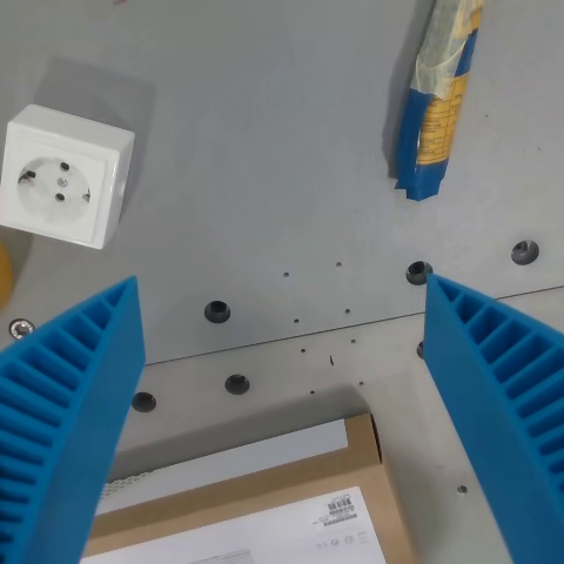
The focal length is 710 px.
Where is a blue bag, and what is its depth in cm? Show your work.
Pixel: (437, 99)
Edge pixels: (408, 91), (461, 103)
Span in the image = sqrt((461 - 408)**2 + (103 - 91)**2) = 54 px
Physical span ~ 3.1 cm
Distance from the camera = focal length * physical span / span in the image = 710 * 3.1 / 54 = 40.8 cm
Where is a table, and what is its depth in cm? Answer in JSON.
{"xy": [255, 141], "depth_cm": 44.1}
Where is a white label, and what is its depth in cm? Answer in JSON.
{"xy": [295, 532], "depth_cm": 49.9}
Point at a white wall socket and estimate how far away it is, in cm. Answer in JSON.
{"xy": [64, 173], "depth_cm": 41.3}
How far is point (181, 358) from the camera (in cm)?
51.0
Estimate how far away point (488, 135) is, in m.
0.443
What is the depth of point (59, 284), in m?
0.482
